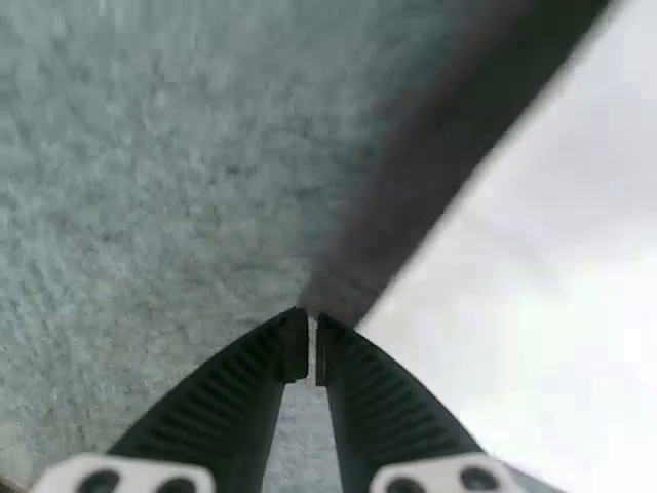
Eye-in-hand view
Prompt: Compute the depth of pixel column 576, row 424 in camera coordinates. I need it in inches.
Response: About 7.2 in.

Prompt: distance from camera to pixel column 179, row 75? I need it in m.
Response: The camera is 0.140 m from pixel column 179, row 75.

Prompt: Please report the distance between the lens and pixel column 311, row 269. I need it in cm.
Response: Around 17.1 cm.

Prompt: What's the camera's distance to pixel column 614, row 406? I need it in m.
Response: That's 0.180 m.

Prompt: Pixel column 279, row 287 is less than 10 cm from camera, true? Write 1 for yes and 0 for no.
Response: 0

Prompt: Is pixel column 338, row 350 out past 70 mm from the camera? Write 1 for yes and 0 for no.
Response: 1

